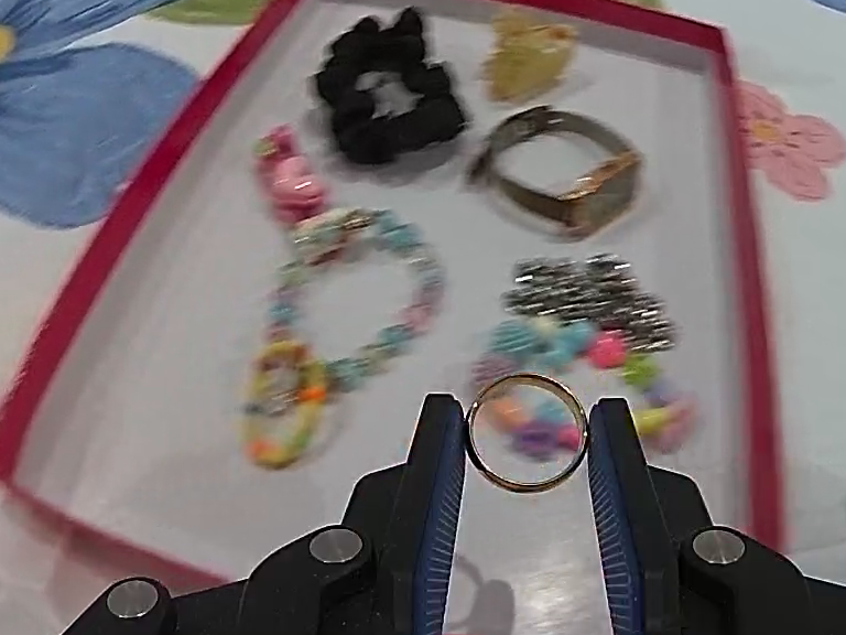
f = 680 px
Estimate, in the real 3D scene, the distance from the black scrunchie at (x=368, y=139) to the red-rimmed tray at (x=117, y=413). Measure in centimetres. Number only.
13.4
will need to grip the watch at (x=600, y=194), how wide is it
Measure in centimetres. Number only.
6.3
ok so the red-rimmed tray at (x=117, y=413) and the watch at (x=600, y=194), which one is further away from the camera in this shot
watch
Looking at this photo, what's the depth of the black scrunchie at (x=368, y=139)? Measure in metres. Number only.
0.249
